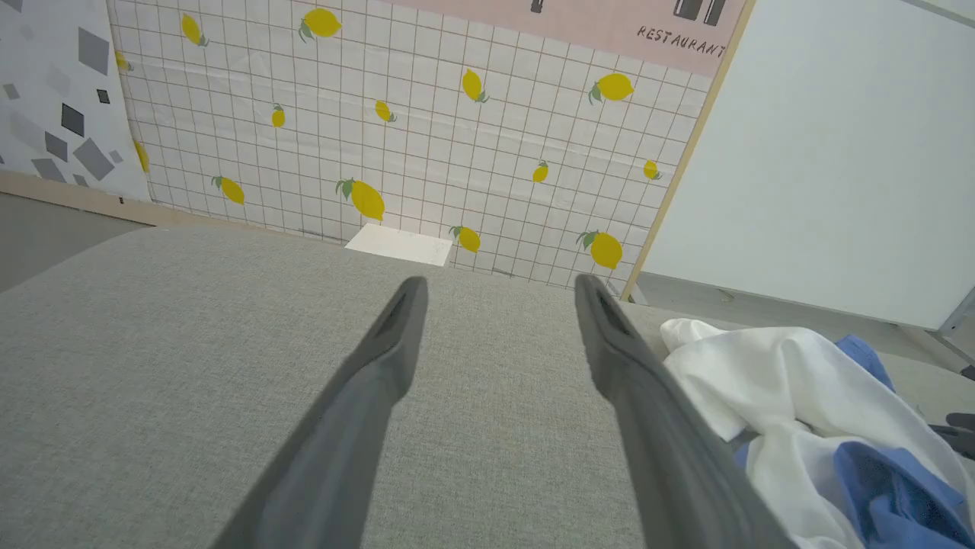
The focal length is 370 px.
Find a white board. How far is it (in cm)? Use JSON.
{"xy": [820, 218], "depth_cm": 102.3}
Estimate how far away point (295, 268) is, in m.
0.359
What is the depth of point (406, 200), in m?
0.890
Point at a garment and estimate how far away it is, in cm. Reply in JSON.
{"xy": [770, 380], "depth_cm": 24.9}
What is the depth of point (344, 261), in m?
0.387
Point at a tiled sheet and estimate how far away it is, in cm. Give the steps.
Location: (448, 158)
Opposite edges: (122, 73), (667, 185)
Size in the image = √((667 - 122)² + (185 - 73)²) = 556 px
Real size ≈ 124.3 cm
Depth = focal length × real size / size in the image = 370 × 124.3 / 556 = 82.7 cm
